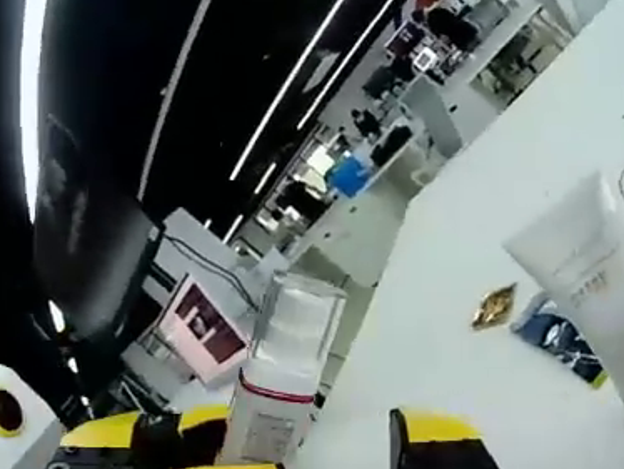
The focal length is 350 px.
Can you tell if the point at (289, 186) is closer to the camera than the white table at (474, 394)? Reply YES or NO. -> NO
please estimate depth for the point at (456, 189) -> Somewhere near 87.3 cm.
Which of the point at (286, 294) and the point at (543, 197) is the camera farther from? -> Farther: the point at (543, 197)
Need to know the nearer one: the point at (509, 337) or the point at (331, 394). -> It looks like the point at (509, 337) is nearer.
